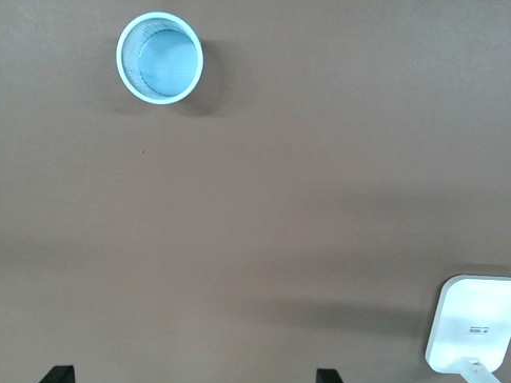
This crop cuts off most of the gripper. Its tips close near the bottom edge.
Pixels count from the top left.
side-to-side offset of the blue cup from fingertips
A) 7.0 centimetres to the right
B) 7.0 centimetres to the left
=> B)
Per the end effector's camera, does it need to go up or down to point at the blue cup?
A) down
B) up
=> B)
tcp to the blue cup along the approach axis, how far
A) 19.3 centimetres
B) 37.3 centimetres
C) 10.0 centimetres
=> B)
